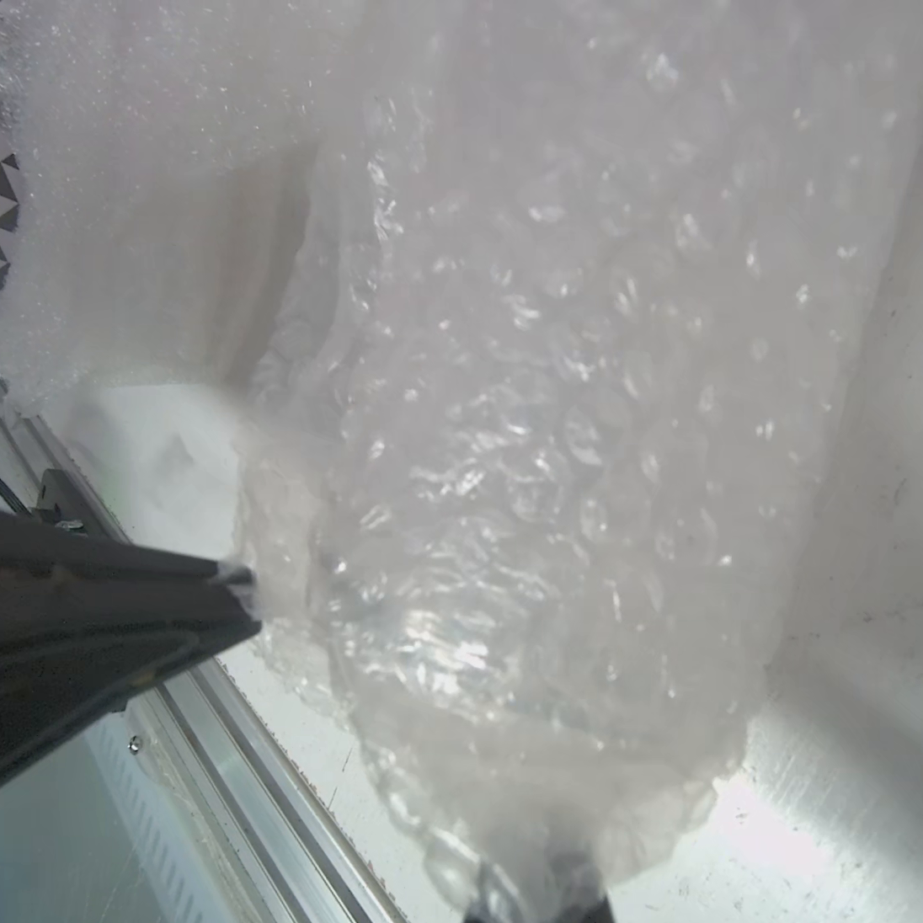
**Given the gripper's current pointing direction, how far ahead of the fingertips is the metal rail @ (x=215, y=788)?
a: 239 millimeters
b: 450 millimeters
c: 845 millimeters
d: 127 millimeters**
d: 127 millimeters

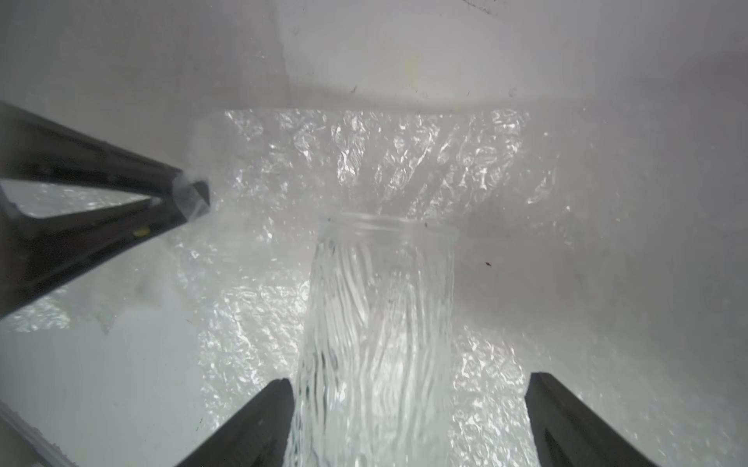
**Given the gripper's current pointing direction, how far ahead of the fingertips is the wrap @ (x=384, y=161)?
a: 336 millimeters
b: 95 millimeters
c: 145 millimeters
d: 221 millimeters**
b: 95 millimeters

